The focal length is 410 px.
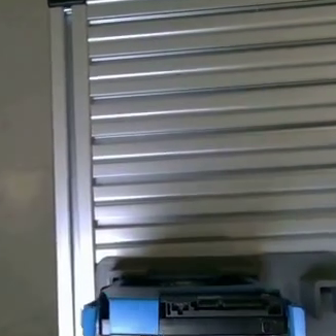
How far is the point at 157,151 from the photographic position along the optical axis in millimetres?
388

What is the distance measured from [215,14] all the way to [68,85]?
15.9 cm

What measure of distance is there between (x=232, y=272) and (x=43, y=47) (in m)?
1.166

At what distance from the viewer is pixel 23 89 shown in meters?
1.291

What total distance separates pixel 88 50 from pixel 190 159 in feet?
0.488

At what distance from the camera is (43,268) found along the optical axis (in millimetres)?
1175

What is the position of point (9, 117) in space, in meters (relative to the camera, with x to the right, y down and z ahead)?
(-0.508, -0.161, 1.275)

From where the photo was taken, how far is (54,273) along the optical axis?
1.172 metres

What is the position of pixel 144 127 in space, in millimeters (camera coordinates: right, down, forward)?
(-23, -38, 392)

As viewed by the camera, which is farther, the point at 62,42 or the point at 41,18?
the point at 41,18

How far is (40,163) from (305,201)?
100.9cm

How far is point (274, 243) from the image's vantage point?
1.220ft

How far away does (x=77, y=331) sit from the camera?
0.357 m

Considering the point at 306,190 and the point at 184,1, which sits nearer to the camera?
the point at 306,190

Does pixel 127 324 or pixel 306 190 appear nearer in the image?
pixel 127 324

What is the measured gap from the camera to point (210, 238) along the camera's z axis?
37.3cm

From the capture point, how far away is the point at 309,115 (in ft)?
1.294
